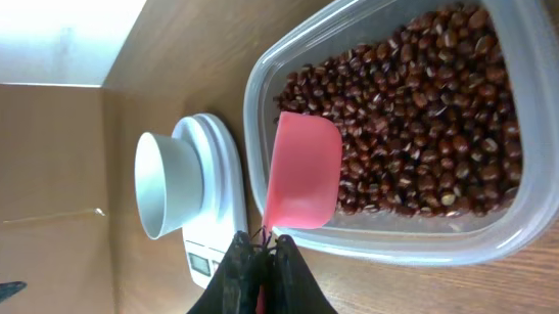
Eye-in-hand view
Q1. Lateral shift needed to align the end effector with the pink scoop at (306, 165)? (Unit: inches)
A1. right: 0.5

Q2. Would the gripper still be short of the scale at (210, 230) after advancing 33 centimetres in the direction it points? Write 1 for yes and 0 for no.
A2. 0

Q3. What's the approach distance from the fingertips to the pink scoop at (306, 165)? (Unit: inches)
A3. 0.8

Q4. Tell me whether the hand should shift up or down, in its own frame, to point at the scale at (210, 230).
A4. down

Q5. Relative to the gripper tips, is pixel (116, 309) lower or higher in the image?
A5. lower

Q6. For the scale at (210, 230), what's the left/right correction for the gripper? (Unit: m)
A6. left: 0.071

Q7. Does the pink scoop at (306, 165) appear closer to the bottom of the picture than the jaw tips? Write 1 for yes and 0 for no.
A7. 0

